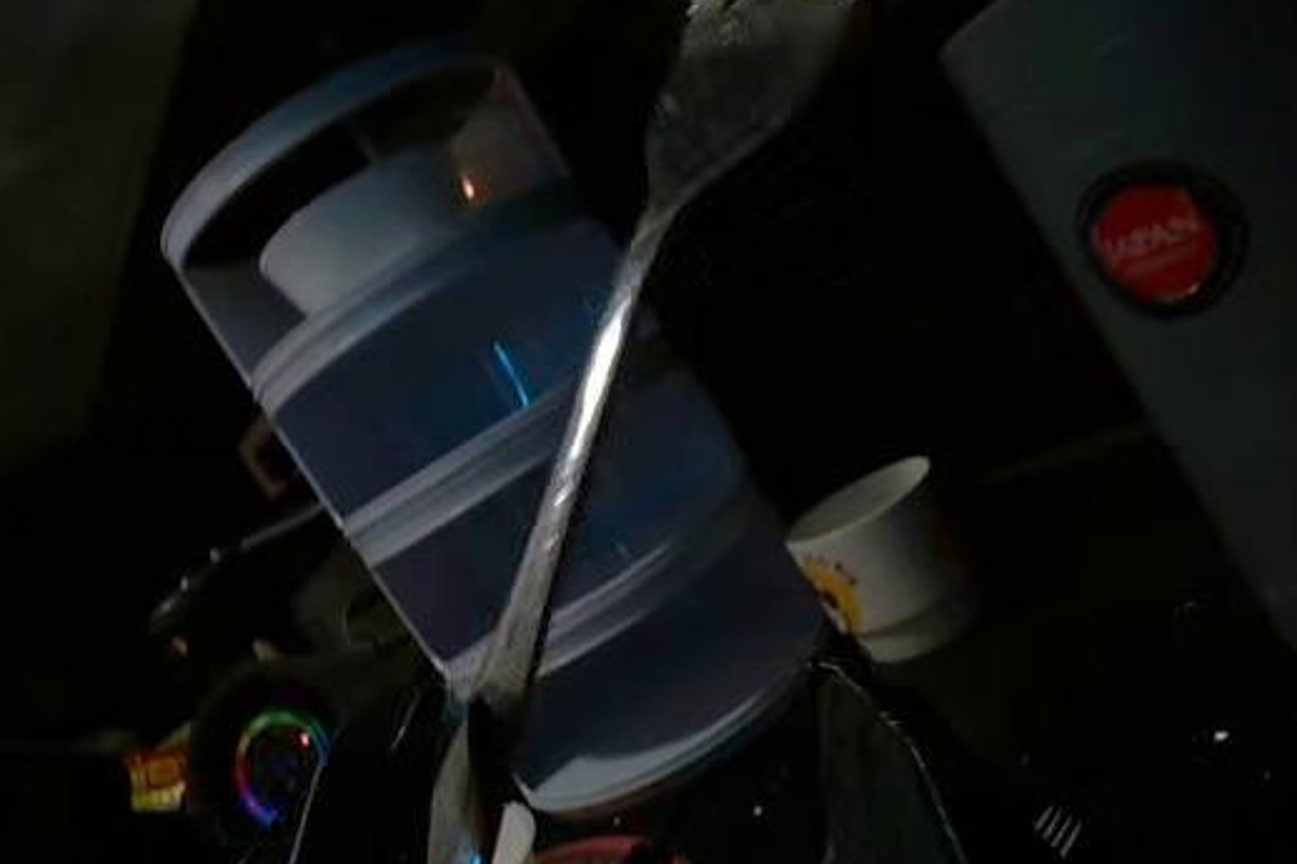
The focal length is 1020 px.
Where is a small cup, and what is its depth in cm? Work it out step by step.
Pixel: (877, 547)
Opposite edges: (823, 600), (953, 535)
Span in pixels = √((953 - 823)² + (600 - 535)²) = 145 px
Real span ≈ 7.1 cm
Depth = focal length · real span / span in pixels = 1020 · 7.1 / 145 = 49.9 cm
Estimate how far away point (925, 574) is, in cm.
49.7
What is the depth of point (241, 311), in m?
0.647
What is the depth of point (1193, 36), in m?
0.259
